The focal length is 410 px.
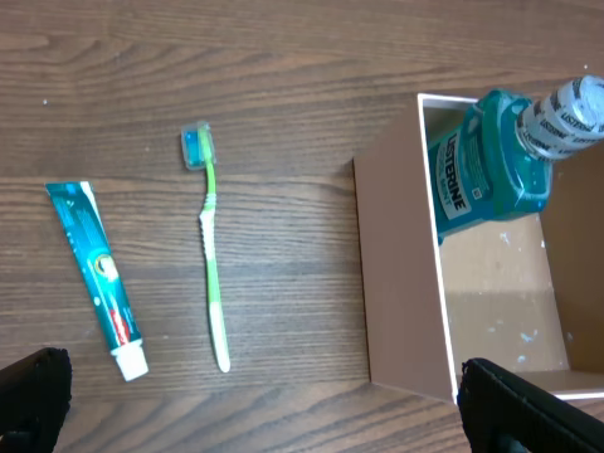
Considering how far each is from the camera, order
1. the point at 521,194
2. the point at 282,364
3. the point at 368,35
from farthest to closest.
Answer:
the point at 368,35 → the point at 282,364 → the point at 521,194

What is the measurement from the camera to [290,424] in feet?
0.951

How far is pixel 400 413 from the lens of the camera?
31.5cm

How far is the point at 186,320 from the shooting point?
287 mm

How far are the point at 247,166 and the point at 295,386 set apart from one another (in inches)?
6.82

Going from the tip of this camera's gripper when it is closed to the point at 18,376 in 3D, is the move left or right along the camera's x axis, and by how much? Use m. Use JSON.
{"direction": "left", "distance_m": 0.043}

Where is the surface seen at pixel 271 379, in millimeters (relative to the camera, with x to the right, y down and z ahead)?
(-23, 111, 294)

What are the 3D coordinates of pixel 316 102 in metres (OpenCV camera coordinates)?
(0.012, -0.109, 0.364)

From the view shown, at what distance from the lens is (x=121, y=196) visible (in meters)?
0.295

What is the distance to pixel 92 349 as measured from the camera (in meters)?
0.265

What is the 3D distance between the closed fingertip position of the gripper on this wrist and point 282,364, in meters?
0.215

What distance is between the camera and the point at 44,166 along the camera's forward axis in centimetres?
28.4

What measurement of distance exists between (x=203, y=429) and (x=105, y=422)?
6.5 cm

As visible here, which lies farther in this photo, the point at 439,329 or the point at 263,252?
the point at 263,252

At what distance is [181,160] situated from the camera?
31.6 cm

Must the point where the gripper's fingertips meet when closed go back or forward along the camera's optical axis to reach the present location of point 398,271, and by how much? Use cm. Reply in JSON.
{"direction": "forward", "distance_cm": 18.5}

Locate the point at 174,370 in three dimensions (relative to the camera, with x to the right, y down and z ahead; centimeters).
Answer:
(-8.9, 10.0, 27.6)

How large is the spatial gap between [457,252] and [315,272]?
13.1cm

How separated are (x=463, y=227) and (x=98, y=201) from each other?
0.258 meters

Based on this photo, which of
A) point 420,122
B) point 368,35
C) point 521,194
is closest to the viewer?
point 521,194

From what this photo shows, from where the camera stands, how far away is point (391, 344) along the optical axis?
28.5cm

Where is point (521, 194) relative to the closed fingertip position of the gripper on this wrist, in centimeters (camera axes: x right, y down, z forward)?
(12.8, -5.1, 13.7)

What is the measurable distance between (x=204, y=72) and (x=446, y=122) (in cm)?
19.7

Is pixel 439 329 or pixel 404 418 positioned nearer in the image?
pixel 439 329

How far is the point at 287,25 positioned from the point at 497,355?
0.341 m

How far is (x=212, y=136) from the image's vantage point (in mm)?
328

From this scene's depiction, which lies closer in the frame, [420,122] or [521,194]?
[521,194]
